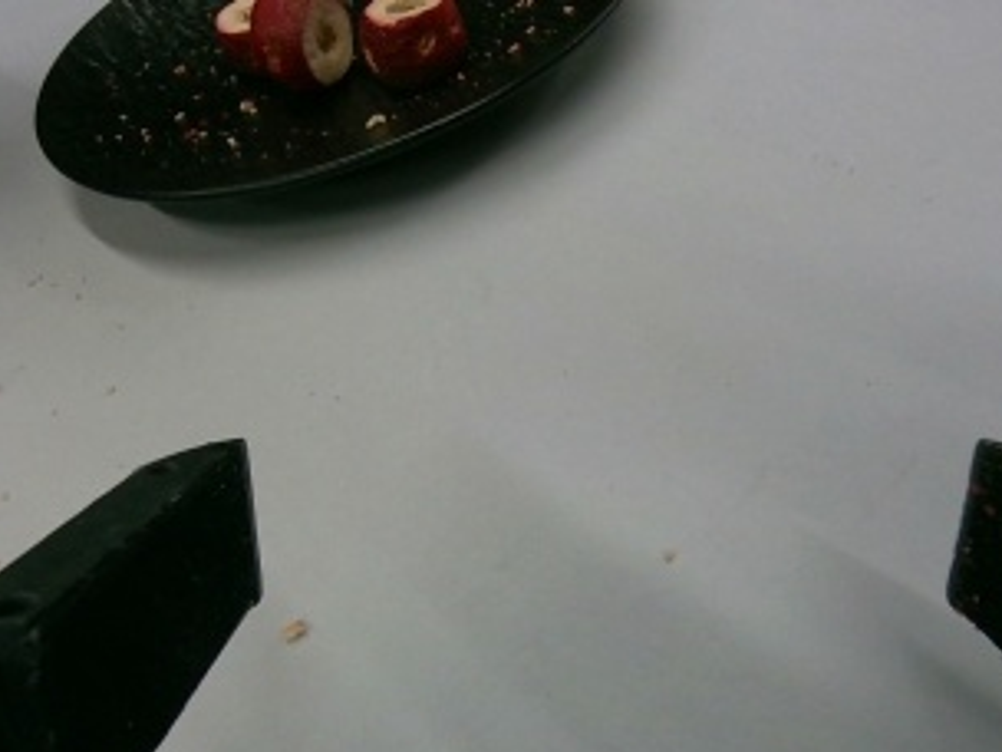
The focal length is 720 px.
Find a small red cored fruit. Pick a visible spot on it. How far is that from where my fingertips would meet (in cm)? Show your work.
Where the fingertips would meet: at (592, 437), depth ≈ 11.2 cm
Small red cored fruit: at (413, 37), depth ≈ 20.4 cm
Forward = object depth - fingertip depth = 20.4 - 11.2 = 9.2 cm
Right of the fingertips ≈ -4.4 cm
Down from the fingertips ≈ -10.9 cm
Straight-line distance = √(forward² + right² + down²) = √(9.2² + (-4.4)² + (-10.9)²) = 14.9 cm
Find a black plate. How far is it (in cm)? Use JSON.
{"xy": [166, 126], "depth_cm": 22.7}
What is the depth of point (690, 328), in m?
0.152
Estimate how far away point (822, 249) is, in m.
0.157
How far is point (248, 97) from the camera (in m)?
0.232
